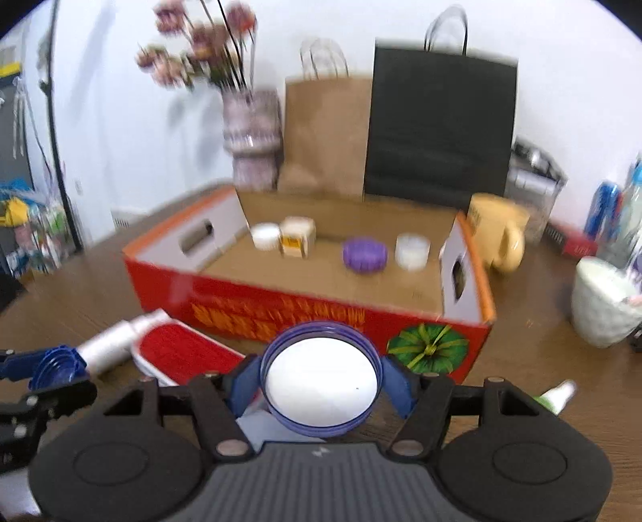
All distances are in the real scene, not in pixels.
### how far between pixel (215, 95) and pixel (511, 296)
82.2 centimetres

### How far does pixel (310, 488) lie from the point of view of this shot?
4.5 centimetres

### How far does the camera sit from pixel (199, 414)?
6.8 centimetres

